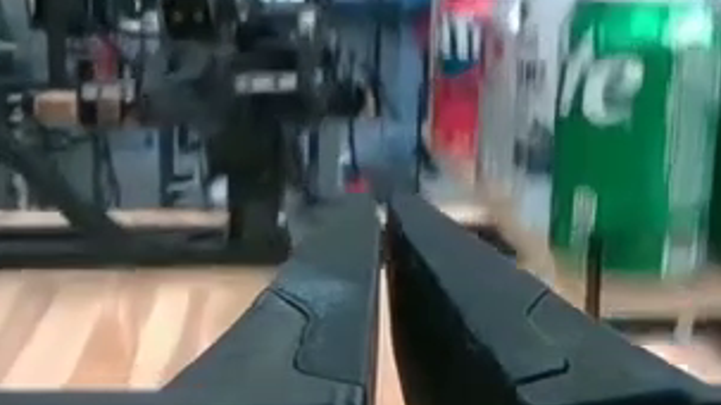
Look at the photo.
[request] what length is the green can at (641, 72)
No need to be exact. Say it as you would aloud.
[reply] one hundred nine millimetres
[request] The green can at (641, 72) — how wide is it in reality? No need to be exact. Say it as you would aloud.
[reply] sixty-one millimetres
